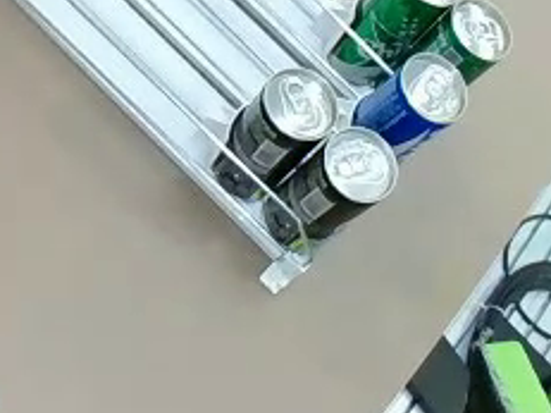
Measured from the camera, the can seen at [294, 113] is 54.0 cm away.
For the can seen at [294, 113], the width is 4.9 cm.
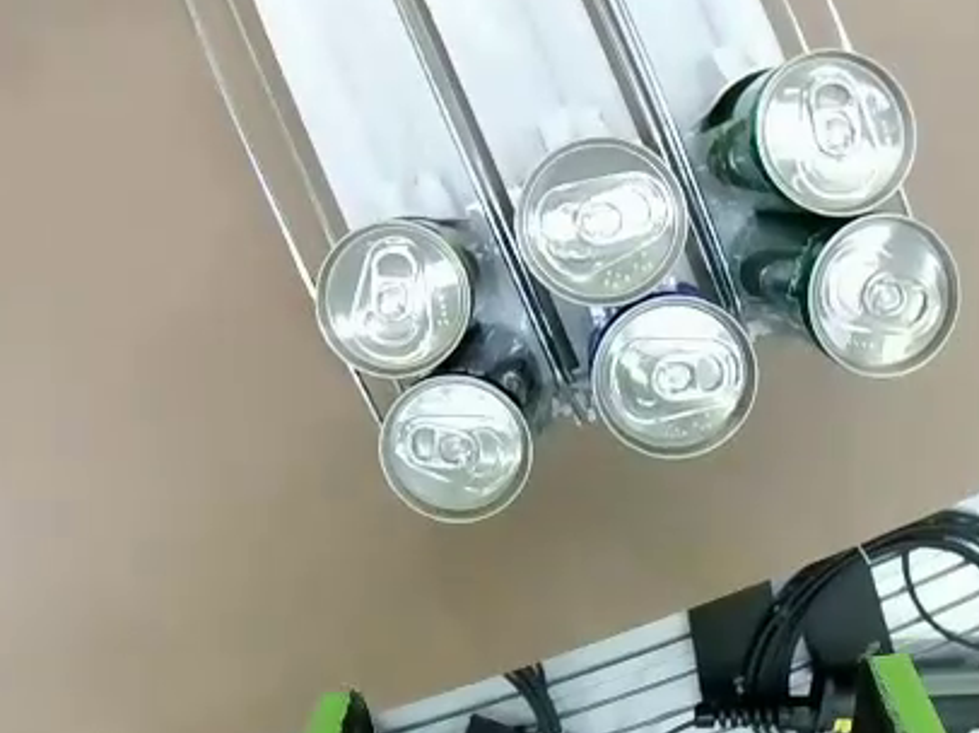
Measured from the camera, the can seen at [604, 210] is 25.3 cm away.
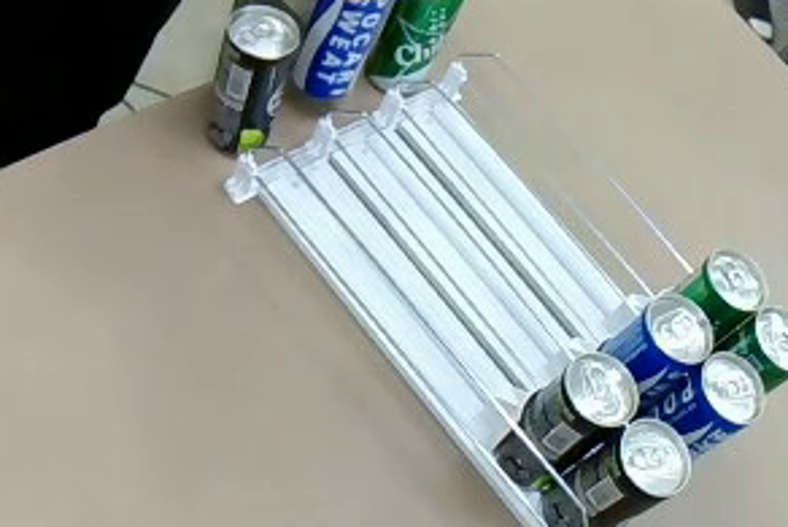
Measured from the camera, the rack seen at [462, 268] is 75.7 cm away.
